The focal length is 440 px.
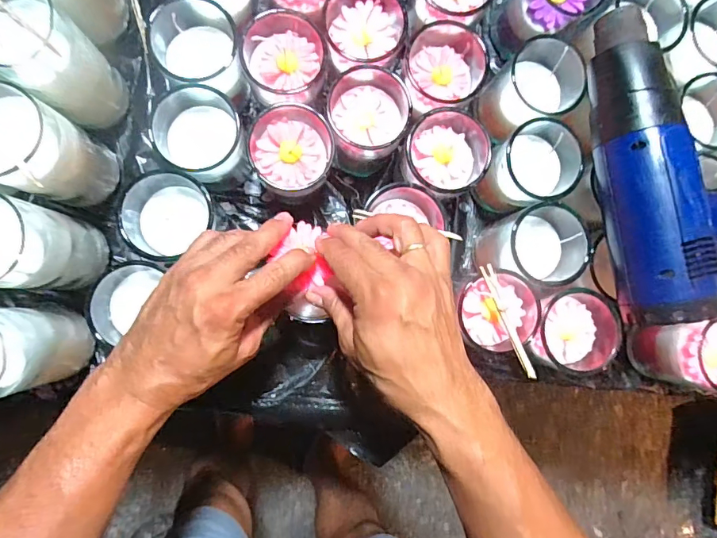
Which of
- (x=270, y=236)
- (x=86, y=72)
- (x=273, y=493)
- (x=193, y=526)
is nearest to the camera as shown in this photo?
(x=270, y=236)

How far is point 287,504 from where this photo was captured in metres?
1.129

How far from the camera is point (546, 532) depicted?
0.897 ft

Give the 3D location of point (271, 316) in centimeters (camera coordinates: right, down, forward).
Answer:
(-6.6, 3.6, 33.5)

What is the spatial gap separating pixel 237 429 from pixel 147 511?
0.296 m

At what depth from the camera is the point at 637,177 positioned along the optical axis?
33.8 cm

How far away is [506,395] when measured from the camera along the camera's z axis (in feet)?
4.027

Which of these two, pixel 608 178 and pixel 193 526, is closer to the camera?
pixel 608 178

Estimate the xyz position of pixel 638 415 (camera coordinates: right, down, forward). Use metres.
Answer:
(0.777, 0.407, 1.235)

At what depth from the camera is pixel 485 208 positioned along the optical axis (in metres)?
0.465

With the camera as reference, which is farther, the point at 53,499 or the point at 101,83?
the point at 101,83

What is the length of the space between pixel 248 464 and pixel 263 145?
0.938 m

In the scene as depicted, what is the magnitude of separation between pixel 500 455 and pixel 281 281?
0.179 meters

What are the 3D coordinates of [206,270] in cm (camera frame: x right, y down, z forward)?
(-9.9, 0.1, 28.9)

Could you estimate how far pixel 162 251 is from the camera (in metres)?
0.375

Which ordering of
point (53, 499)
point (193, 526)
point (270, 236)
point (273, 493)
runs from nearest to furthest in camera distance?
point (53, 499)
point (270, 236)
point (193, 526)
point (273, 493)

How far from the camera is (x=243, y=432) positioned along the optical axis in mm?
1098

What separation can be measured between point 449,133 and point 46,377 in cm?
38.8

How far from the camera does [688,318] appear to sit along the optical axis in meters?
0.319

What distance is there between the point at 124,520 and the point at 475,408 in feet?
3.784

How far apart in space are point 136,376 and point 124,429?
0.105 ft

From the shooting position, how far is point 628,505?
48.12 inches
